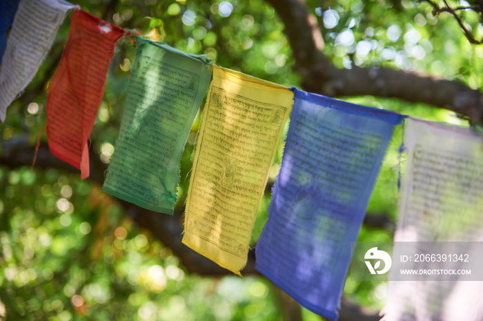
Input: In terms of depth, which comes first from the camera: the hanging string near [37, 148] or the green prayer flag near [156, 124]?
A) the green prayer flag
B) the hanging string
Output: A
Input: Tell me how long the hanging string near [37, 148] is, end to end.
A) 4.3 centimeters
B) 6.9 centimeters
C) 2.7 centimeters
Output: B
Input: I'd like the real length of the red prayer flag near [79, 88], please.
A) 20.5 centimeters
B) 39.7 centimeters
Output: A
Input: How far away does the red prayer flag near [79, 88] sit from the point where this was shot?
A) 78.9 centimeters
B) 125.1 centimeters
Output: A
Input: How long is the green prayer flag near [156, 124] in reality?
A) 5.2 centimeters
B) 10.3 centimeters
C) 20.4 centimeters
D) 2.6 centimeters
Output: C
